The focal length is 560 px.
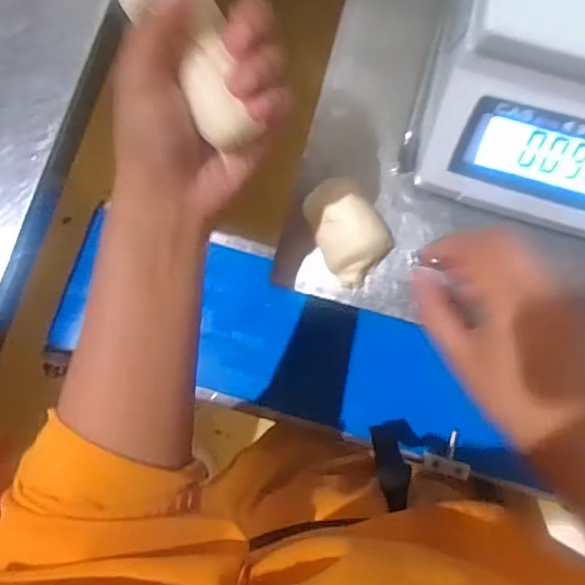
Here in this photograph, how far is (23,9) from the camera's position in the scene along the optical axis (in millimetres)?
540

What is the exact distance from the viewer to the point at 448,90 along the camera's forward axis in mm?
387

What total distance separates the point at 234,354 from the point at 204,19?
40.1cm

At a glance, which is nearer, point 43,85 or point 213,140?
point 213,140

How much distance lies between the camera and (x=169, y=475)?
0.302 metres

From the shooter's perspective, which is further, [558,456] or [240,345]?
[240,345]

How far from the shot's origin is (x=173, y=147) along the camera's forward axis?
0.248m

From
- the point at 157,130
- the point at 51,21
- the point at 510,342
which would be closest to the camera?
the point at 157,130

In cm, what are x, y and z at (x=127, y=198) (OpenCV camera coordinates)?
(-7.1, -4.1, 24.5)

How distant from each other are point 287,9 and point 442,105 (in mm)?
579

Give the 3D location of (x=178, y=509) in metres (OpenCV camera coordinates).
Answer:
(-0.063, 0.121, 0.328)

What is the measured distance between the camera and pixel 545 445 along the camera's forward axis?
29.1 cm

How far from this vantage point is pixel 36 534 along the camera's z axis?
0.293 meters

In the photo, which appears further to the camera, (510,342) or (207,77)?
(510,342)

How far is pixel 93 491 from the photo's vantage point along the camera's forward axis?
294 mm

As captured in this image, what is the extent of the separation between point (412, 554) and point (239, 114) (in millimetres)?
209

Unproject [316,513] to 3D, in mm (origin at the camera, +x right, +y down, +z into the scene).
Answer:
(19, 161, 423)

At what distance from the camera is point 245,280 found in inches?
23.53

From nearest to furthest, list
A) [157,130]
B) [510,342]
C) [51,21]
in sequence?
[157,130] < [510,342] < [51,21]

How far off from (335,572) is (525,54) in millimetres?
333

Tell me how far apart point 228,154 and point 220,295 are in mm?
335

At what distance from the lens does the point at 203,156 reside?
10.12 inches

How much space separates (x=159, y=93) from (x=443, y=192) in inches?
9.63
